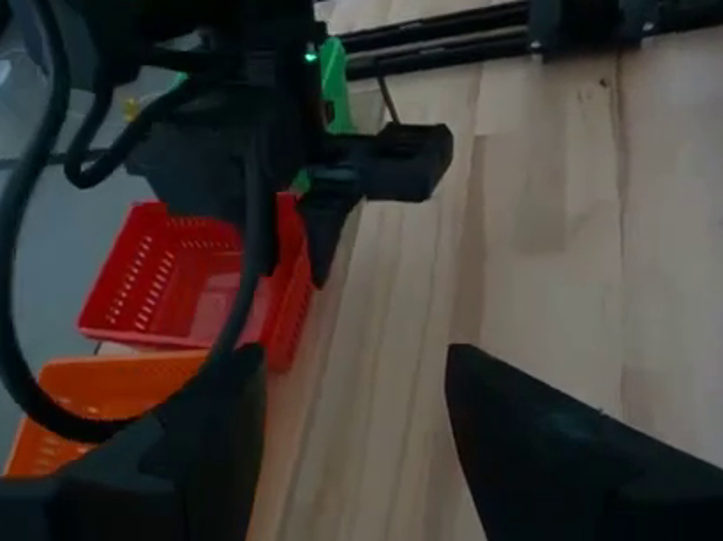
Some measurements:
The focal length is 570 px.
1. Advance the TCP 20cm along its approach direction: would it remain short of the orange basket at (108, 386)?
yes
2. To aim straight at the orange basket at (108, 386), how far up or down in the gripper's frame should the gripper travel?
down 14.8cm
3. For alignment with the orange basket at (108, 386), what lateral step should the arm take?
left 15.1cm
